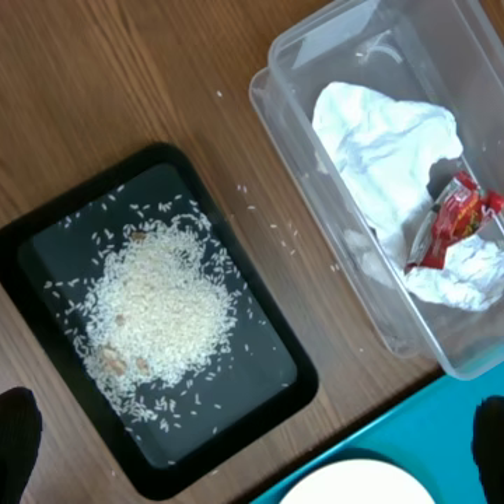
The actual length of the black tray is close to 28.8 cm.
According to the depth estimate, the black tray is 44.0 cm from the camera.
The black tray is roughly 20.0 cm across.
